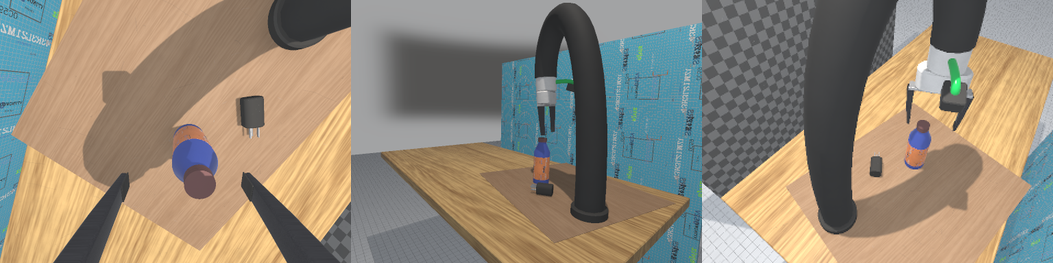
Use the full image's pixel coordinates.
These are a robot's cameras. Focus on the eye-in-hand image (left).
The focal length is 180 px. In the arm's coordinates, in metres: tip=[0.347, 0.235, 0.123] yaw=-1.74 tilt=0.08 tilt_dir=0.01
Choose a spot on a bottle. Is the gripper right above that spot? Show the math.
Bottle: at (194, 161)
Spot straight below the gripper: (183, 157)
Error right in the image ≈ 0.010 m
Error up in the image ≈ 0.001 m
Image right, in the arm's axes = (cos(yaw), sin(yaw)) = (cos(-1.74), sin(-1.74)) = (-0.168, -0.986)
Image up, in the arm's axes = (-sin(yaw), cos(yaw)) = (0.986, -0.168)
Move = error right * image right + error up * image up = 0.010 * (-0.168, -0.986) + 0.001 * (0.986, -0.168) = (-0.001, -0.010) m
Goal = tip + move = (0.347, 0.235) + (-0.001, -0.010) = (0.346, 0.225) m
Length of the move = sqrt((-0.001)^2 + (-0.010)^2) = 0.010 m
Lined up (within 0.02 m)? 0.010 < 0.02, so yes
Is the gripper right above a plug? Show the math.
Plug: at (252, 113)
Spot straight below the gripper: (183, 157)
Error right in the image ≈ 0.107 m
Error up in the image ≈ 0.037 m
Image right, in the arm's axes = (cos(yaw), sin(yaw)) = (cos(-1.74), sin(-1.74)) = (-0.168, -0.986)
Image up, in the arm's axes = (-sin(yaw), cos(yaw)) = (0.986, -0.168)
Move = error right * image right + error up * image up = 0.107 * (-0.168, -0.986) + 0.037 * (0.986, -0.168) = (0.019, -0.112) m
Goal = tip + move = (0.347, 0.235) + (0.019, -0.112) = (0.366, 0.123) m
Length of the move = sqrt(0.019^2 + (-0.112)^2) = 0.114 m
Lined up (within 0.02 m)? 0.114 >= 0.02, so no
